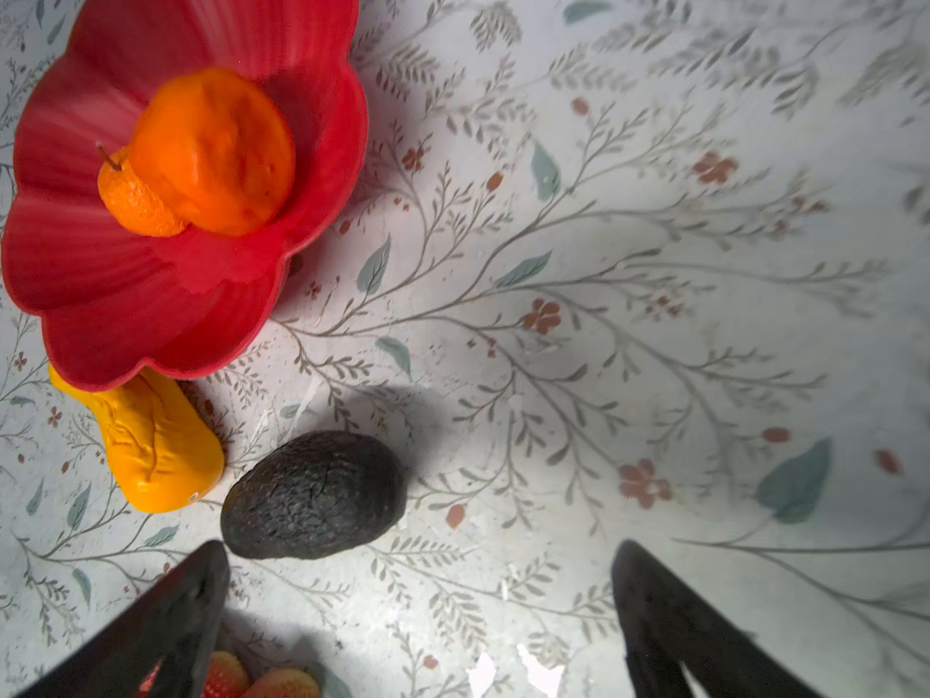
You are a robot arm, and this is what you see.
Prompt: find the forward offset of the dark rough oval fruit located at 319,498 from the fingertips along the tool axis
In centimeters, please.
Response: The dark rough oval fruit located at 319,498: 4.9 cm.

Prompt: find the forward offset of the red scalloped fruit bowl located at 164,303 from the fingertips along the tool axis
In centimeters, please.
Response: The red scalloped fruit bowl located at 164,303: 16.7 cm.

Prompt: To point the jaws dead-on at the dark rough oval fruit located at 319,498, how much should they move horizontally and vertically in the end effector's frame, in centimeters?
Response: The alignment correction needed for the dark rough oval fruit located at 319,498 in the gripper frame is 3.8 cm to the left and 3.3 cm down.

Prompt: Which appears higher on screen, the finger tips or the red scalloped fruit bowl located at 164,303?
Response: In the picture, the red scalloped fruit bowl located at 164,303 appears higher than the finger tips.

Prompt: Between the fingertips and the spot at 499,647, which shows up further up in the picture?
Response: In the picture, the fingertips appear further up.

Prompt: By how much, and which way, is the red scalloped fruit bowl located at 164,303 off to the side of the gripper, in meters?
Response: Approximately 0.157 m to the left.

